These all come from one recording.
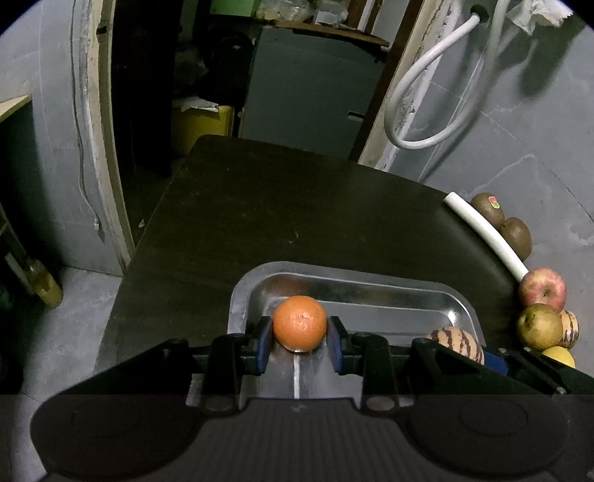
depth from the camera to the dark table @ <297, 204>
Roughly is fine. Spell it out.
Two hundred sixty-six millimetres.

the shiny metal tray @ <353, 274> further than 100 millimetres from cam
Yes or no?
Yes.

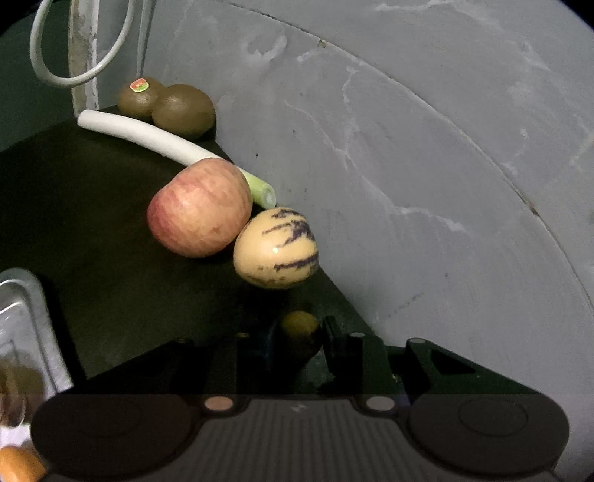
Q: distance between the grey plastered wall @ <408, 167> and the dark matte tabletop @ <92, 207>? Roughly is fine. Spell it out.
Two hundred twenty-eight millimetres.

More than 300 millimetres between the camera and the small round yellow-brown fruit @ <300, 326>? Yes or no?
No.

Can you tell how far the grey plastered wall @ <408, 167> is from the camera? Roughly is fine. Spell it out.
One hundred thirty-two millimetres.

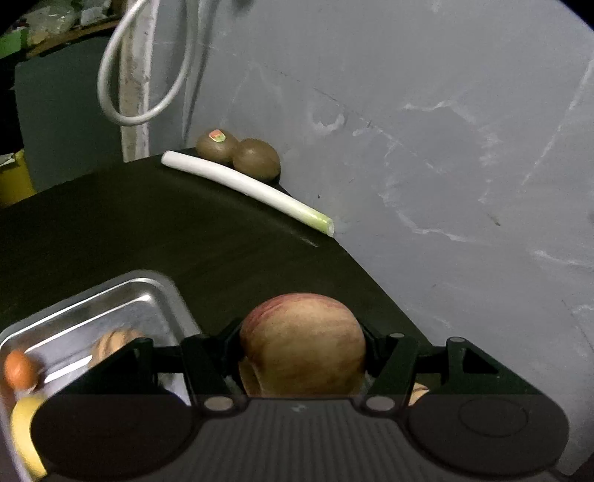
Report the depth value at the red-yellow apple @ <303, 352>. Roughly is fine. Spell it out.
One hundred millimetres.

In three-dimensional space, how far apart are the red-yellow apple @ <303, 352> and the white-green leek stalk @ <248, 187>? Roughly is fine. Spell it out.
Two hundred fifty-eight millimetres.

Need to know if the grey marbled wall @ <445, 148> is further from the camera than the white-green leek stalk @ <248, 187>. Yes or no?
No.

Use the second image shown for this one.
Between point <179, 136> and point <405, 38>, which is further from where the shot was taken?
Point <179, 136>.

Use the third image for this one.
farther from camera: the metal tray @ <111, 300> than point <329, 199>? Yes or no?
No.

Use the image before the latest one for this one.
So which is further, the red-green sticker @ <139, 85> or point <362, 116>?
The red-green sticker @ <139, 85>.

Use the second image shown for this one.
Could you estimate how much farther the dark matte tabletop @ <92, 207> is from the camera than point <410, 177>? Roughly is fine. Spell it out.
Forty millimetres.

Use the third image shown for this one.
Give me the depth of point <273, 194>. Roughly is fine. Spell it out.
Three hundred twenty millimetres.

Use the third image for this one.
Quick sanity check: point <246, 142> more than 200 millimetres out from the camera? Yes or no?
Yes.

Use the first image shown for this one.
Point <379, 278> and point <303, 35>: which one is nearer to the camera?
Point <379, 278>.

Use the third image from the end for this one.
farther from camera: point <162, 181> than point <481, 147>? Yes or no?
Yes.

